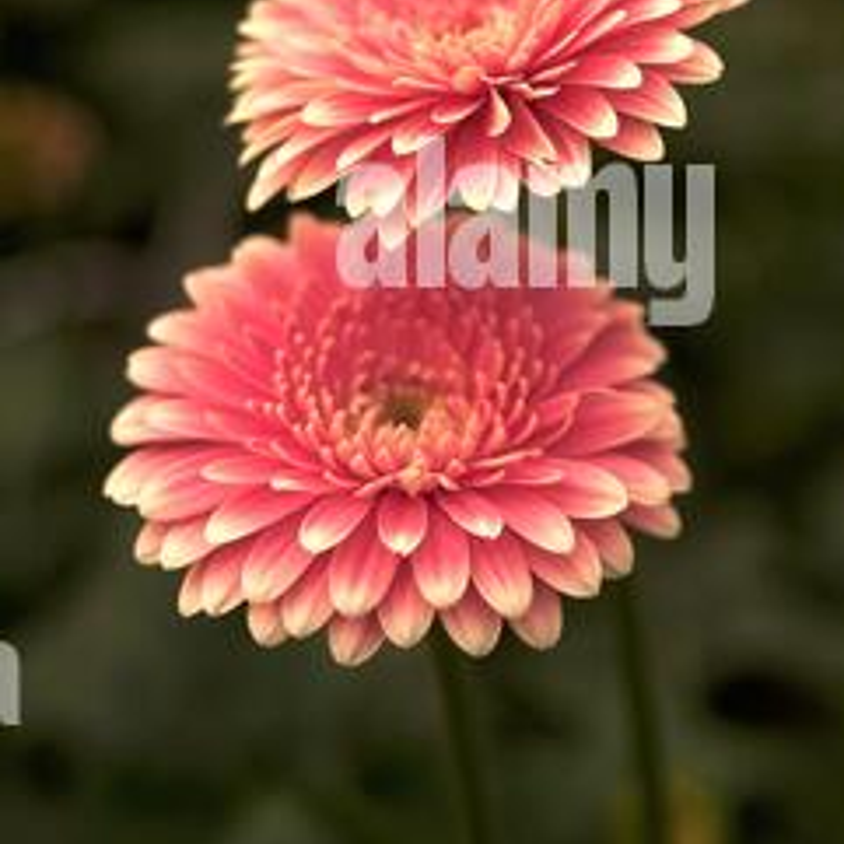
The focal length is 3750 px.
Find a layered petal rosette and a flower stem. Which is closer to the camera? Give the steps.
Layered petal rosette: pixel (393, 450), depth ≈ 63.2 cm
Flower stem: pixel (653, 796), depth ≈ 71.1 cm
Compare the depths: 63.2 < 71.1
Closer: layered petal rosette
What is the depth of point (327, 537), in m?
0.619
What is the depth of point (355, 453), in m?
0.632
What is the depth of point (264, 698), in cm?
87.9
